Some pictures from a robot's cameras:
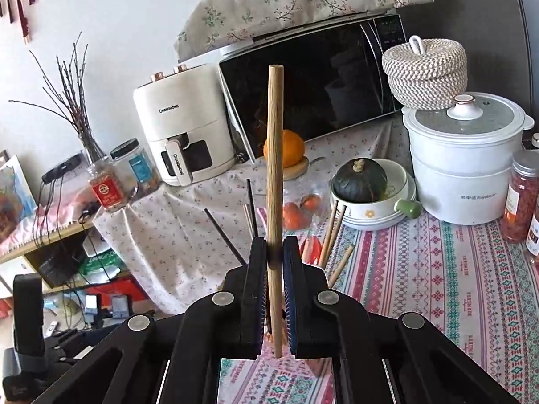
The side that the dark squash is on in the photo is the right.
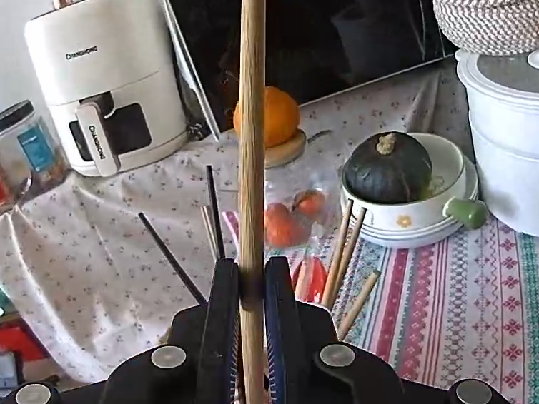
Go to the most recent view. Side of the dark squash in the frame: right.
